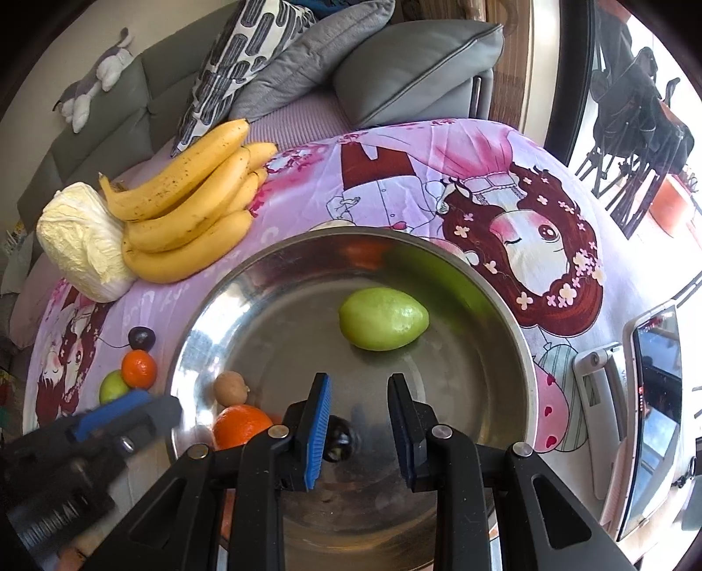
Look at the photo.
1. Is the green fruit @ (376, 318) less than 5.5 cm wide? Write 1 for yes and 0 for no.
1
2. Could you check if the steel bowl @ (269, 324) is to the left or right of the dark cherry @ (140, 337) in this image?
right
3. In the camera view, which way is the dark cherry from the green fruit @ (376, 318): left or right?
left
